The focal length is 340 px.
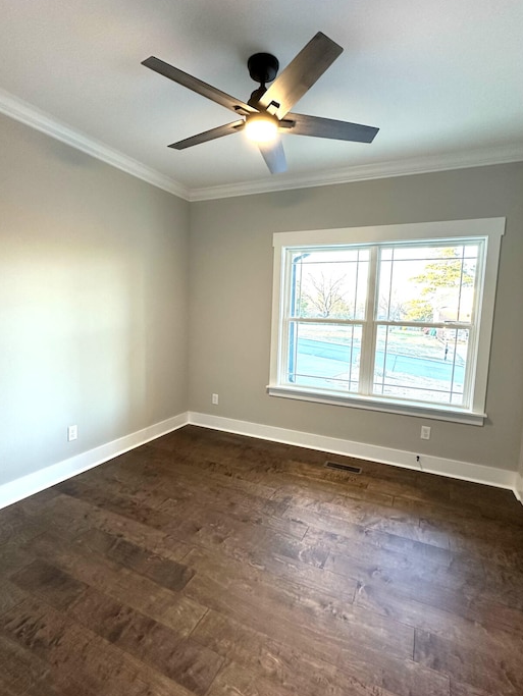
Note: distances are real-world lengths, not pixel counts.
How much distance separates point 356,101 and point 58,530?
3.25 m

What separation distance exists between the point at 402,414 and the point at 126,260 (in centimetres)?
293

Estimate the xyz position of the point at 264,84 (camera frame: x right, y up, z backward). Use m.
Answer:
(0.02, 1.40, -1.81)

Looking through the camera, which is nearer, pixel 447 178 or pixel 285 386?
pixel 447 178

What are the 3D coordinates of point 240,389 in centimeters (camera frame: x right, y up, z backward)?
(-24, -47, -387)

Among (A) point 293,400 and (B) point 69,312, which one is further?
(A) point 293,400

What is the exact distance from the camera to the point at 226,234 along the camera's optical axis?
3.76m

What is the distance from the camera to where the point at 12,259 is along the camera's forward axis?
237 centimetres

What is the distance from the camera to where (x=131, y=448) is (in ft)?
11.2

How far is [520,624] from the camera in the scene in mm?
1583

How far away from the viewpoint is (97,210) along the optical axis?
2918mm

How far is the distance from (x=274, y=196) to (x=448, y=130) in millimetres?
1612

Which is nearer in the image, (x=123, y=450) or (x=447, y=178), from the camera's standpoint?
(x=447, y=178)

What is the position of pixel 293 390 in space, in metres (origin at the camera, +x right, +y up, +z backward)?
(0.33, -0.45, -3.57)

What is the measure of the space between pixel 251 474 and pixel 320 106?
9.14 feet

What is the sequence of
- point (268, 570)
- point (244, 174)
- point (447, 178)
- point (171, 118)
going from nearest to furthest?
point (268, 570)
point (171, 118)
point (447, 178)
point (244, 174)

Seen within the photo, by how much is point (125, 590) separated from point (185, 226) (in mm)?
3390

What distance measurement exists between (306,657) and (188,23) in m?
2.83

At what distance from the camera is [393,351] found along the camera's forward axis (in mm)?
3209

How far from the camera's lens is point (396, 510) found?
2.50 metres

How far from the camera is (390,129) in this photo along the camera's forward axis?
7.92ft

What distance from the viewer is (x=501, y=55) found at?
1669 millimetres

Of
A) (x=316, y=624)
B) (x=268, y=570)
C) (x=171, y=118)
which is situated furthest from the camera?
(x=171, y=118)
